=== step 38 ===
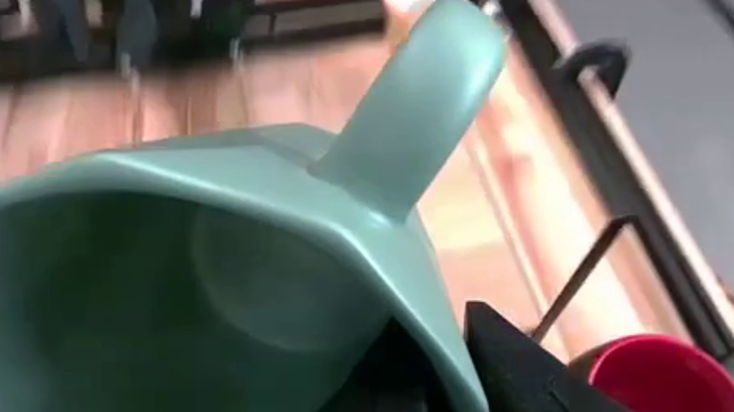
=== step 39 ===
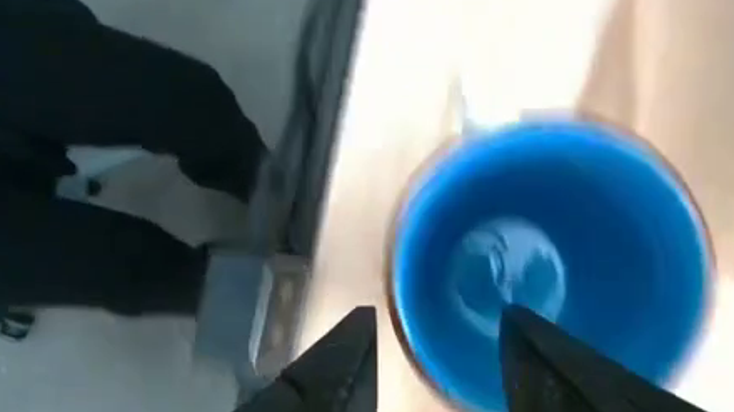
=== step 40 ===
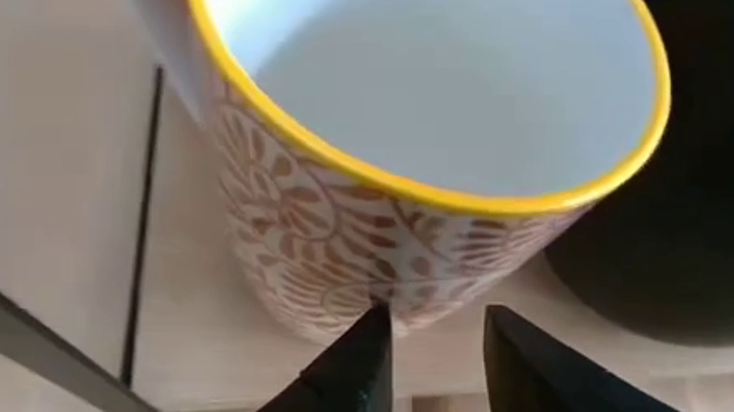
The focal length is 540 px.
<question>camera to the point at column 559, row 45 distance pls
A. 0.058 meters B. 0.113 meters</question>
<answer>B</answer>
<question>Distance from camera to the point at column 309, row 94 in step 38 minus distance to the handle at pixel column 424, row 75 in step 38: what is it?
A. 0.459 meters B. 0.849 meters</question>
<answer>A</answer>
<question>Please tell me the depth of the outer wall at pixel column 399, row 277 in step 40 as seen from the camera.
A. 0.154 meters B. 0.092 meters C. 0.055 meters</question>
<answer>B</answer>
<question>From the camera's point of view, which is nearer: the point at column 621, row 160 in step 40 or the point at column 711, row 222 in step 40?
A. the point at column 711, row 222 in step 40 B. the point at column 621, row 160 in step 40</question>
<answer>B</answer>
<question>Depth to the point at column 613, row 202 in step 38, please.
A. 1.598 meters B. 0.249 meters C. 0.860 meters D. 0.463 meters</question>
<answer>D</answer>
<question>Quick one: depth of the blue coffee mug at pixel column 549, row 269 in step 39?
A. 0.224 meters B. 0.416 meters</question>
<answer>A</answer>
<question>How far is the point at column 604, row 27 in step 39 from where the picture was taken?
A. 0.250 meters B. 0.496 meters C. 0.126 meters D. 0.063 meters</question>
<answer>A</answer>
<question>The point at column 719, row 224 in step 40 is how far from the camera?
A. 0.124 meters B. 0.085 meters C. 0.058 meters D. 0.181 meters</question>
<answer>A</answer>
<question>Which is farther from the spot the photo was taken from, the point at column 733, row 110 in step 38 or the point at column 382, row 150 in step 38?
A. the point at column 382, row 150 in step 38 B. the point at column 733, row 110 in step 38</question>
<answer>B</answer>
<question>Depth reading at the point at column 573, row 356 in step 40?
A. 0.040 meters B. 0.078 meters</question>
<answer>B</answer>
